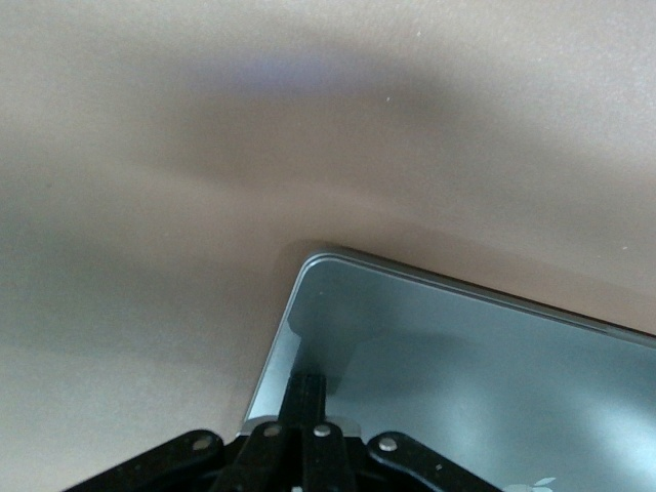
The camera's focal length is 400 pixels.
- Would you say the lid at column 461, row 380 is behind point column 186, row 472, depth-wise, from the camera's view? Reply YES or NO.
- YES.
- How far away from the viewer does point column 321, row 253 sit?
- 13.8cm.
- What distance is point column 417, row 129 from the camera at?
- 12.0cm.
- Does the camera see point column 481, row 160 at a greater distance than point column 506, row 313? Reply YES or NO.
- NO.
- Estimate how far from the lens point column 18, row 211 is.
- 12.6cm.
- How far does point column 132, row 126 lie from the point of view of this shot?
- 11.5cm.
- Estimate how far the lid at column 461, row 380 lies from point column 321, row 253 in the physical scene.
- 8.6cm.
